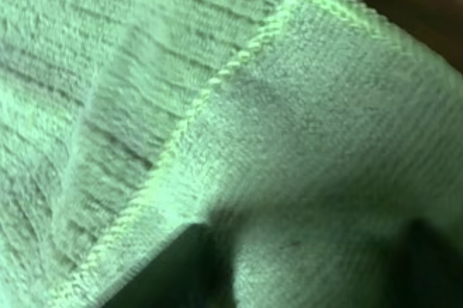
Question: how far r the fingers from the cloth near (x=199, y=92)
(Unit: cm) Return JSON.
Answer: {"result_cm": 5.3}

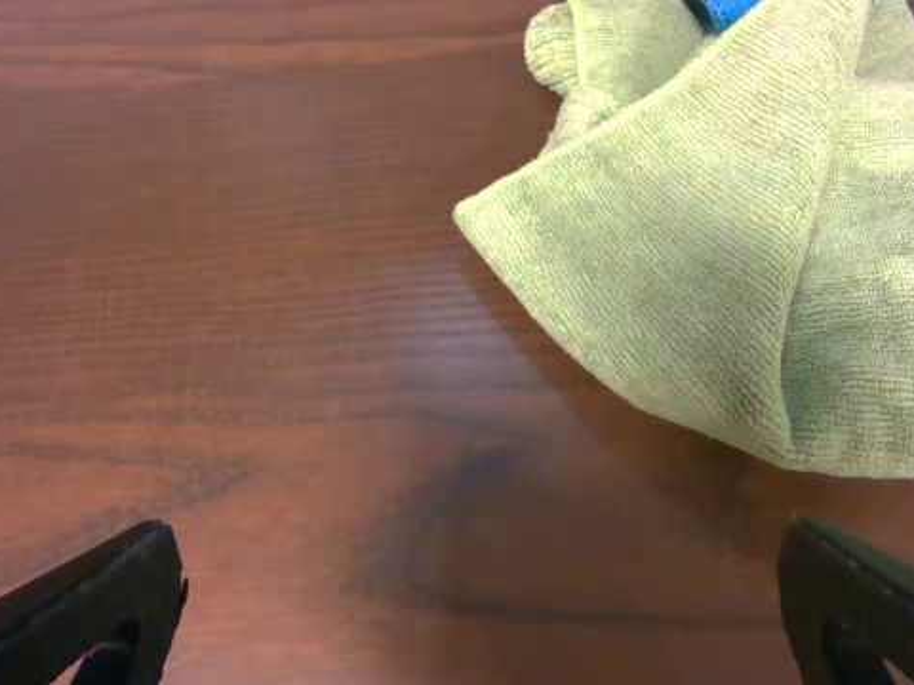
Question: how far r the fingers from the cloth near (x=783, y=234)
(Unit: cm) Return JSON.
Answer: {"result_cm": 13.3}

